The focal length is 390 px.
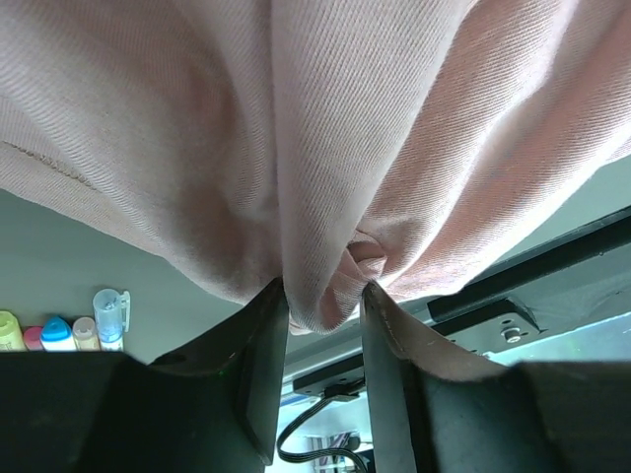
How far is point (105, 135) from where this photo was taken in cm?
8.5

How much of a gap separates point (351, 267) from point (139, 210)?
0.07 metres

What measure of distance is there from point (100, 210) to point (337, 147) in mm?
95

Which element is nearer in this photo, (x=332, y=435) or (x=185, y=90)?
(x=185, y=90)

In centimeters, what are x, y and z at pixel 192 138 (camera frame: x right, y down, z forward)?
(-3.3, -2.6, 10.0)

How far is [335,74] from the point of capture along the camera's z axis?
0.07m

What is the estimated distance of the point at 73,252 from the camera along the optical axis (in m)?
0.15

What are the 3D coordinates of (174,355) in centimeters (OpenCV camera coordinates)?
(-2.9, 2.3, 7.6)

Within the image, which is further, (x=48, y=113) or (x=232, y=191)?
(x=232, y=191)

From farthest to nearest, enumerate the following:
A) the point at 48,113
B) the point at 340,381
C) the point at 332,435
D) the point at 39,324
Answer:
the point at 332,435 → the point at 340,381 → the point at 39,324 → the point at 48,113

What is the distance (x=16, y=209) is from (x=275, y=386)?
0.11 m

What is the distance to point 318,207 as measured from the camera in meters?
0.09

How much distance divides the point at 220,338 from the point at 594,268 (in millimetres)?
230

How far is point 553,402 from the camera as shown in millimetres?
31

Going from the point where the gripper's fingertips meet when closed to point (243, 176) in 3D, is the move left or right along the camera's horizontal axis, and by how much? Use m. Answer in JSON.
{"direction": "left", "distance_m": 0.023}

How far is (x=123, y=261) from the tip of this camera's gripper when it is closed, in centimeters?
8.6

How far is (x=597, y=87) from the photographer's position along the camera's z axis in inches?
3.47

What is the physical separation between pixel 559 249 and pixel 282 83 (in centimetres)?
21.4

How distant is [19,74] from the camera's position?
0.07 m

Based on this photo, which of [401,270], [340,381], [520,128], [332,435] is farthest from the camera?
[332,435]

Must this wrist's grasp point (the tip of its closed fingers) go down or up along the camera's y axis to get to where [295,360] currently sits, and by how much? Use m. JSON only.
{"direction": "down", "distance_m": 0.078}

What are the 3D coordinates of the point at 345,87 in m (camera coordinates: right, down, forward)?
(0.005, -0.028, 0.071)

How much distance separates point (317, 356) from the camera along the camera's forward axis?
0.986ft

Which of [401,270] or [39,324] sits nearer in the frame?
[401,270]

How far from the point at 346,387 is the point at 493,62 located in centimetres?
32.6

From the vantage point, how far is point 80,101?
7.8cm

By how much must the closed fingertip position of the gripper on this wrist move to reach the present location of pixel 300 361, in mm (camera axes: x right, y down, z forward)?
(-17, 79, 156)
